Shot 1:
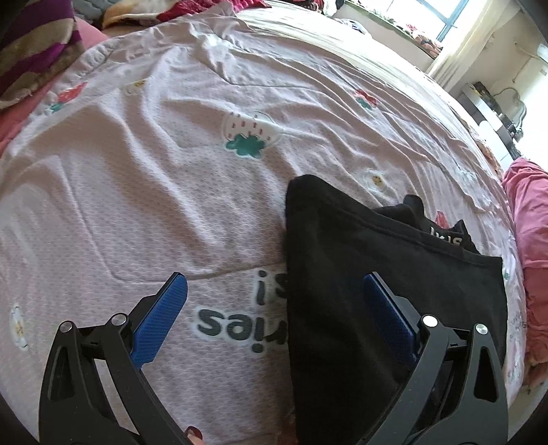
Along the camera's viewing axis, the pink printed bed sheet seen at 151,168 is 145 millimeters out.
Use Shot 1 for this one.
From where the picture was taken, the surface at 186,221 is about 142 millimeters away.
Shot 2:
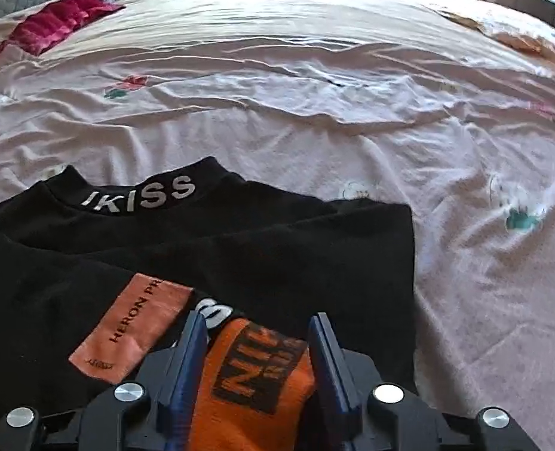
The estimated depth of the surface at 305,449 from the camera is 131 millimeters.
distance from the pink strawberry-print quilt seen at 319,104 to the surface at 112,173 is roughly 230 millimeters
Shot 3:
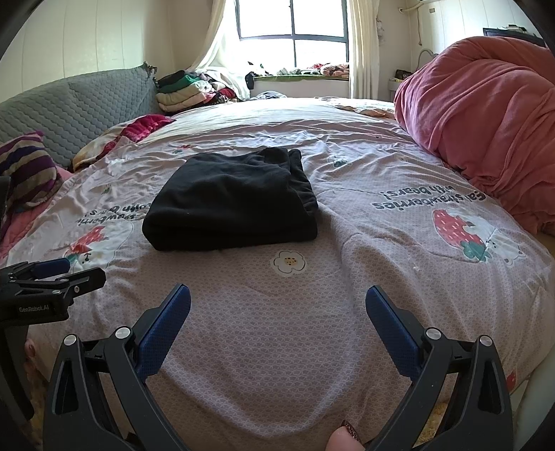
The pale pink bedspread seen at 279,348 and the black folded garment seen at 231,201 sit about 154 millimeters from each other.
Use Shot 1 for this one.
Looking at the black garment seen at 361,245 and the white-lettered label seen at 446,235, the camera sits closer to the black garment.
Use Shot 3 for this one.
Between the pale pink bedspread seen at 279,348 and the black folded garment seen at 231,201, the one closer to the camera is the pale pink bedspread.
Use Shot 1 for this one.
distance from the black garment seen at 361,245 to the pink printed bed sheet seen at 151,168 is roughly 171 millimeters
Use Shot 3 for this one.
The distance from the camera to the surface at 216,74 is 1889 millimeters.
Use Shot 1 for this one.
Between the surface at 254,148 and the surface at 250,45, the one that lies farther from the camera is the surface at 250,45.
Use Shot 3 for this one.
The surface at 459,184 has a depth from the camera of 316 millimeters.
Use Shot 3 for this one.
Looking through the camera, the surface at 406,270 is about 168 millimeters away.
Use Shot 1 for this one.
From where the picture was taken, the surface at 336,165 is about 211 millimeters away.
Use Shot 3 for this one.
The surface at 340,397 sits 106 millimeters from the camera.
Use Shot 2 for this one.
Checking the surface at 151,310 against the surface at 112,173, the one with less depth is the surface at 151,310.
